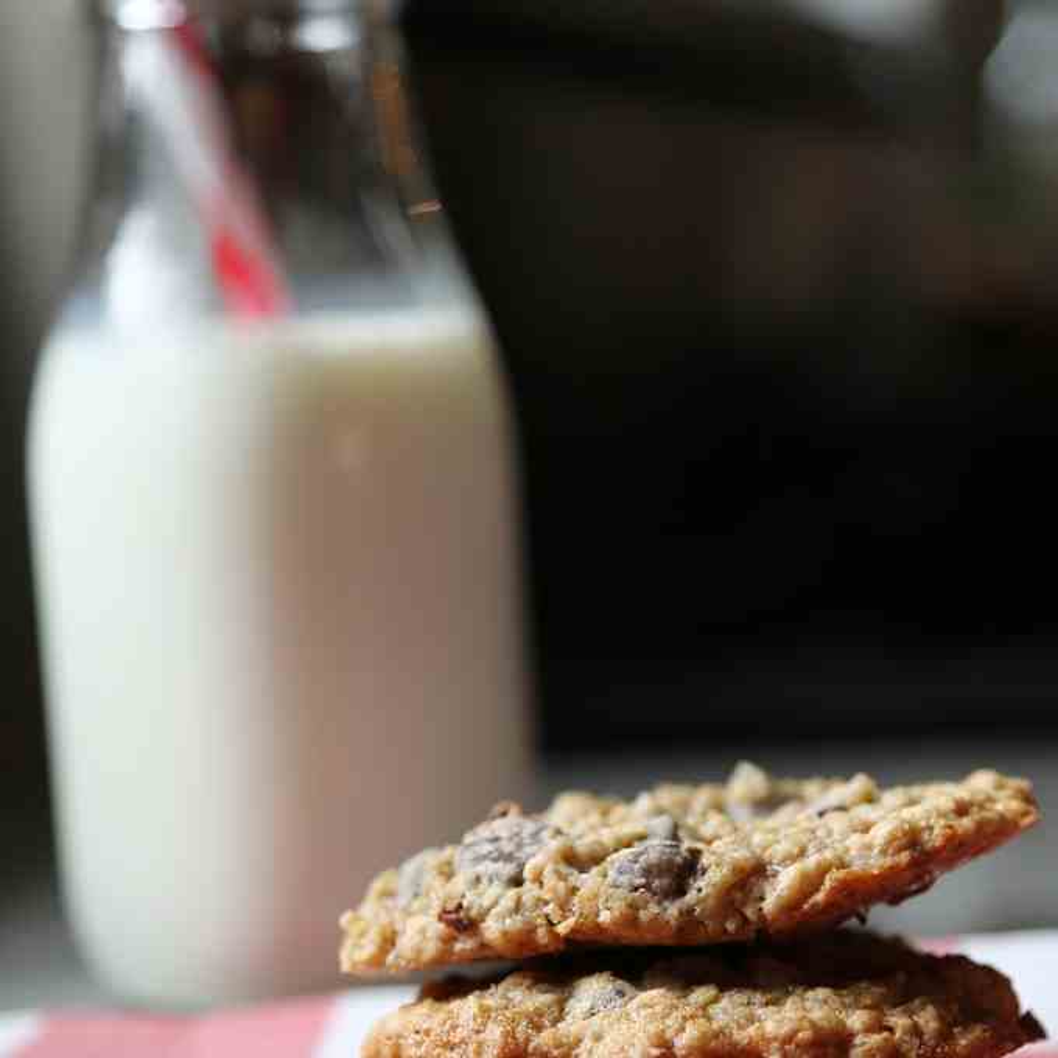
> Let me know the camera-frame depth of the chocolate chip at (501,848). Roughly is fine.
31 centimetres.
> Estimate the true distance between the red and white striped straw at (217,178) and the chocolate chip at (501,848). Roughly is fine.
15 centimetres.
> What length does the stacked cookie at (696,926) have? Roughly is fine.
7 centimetres.
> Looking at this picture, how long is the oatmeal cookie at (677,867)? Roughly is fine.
7 centimetres.
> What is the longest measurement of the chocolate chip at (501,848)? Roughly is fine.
1 centimetre.
